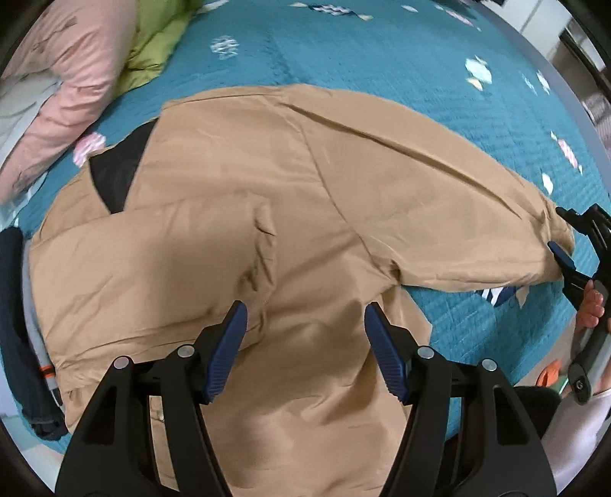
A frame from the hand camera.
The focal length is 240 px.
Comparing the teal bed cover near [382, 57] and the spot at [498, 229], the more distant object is the teal bed cover near [382, 57].
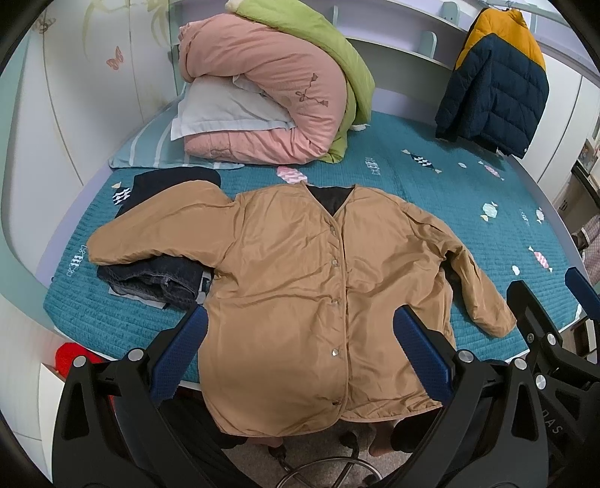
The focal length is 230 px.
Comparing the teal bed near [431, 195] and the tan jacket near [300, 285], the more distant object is the teal bed.
